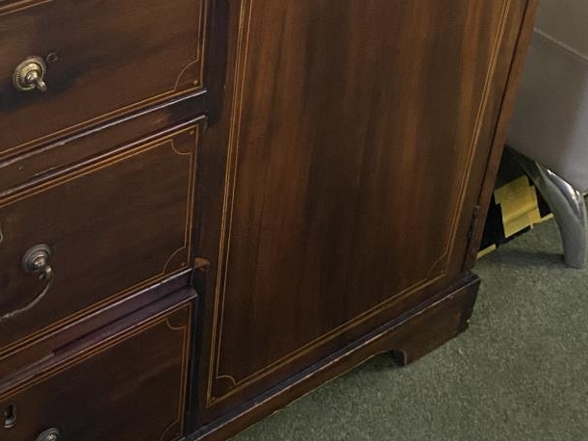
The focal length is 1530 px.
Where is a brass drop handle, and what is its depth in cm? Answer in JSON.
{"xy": [30, 267], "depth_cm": 125.8}
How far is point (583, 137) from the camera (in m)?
1.73
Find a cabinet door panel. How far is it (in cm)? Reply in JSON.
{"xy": [366, 90], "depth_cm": 139.7}
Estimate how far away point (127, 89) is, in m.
1.24
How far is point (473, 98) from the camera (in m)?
1.50
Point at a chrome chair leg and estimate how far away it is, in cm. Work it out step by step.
Location: (562, 211)
Edge pixels: (518, 153), (585, 264)
Size in pixels = √((585 - 518)² + (264 - 153)²) = 130 px
Physical size ≈ 15.4 cm
Depth = focal length · physical size / size in pixels = 1530 · 15.4 / 130 = 181.2 cm
